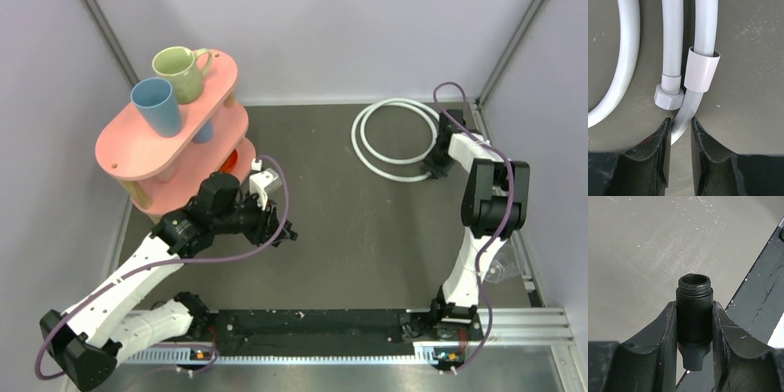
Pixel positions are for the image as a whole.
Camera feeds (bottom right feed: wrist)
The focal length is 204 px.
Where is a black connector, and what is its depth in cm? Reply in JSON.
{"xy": [694, 322], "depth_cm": 12.5}
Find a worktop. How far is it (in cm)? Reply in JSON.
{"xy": [603, 234], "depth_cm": 31.4}
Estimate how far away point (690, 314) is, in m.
0.124
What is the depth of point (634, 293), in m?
0.326
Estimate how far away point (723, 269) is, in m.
0.390
